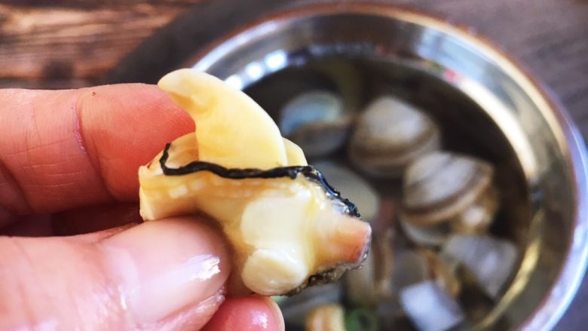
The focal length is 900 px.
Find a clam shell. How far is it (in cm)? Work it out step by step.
Position in the image: (445, 188)
Opposite edges: (402, 198), (492, 176)
Span in pixels = sqrt((492 - 402)**2 + (198 - 176)**2) = 93 px
Physical span ~ 3.5 cm
Depth = focal length * physical span / span in pixels = 900 * 3.5 / 93 = 33.9 cm
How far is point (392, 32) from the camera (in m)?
0.347
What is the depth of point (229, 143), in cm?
18.7
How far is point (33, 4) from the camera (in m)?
0.380
